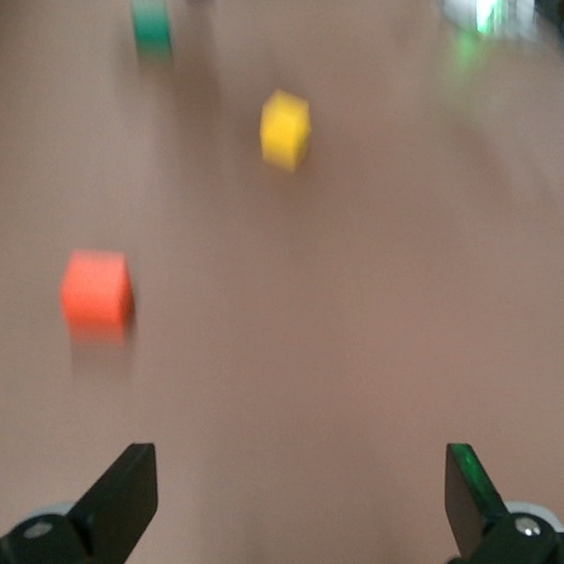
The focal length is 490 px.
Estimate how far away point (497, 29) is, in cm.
110.4
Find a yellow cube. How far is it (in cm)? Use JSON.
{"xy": [285, 112], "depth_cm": 67.3}
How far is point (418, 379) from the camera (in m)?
0.524
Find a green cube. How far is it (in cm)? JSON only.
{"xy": [150, 15], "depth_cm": 77.0}
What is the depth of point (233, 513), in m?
0.407
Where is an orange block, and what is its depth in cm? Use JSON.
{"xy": [96, 288], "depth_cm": 45.2}
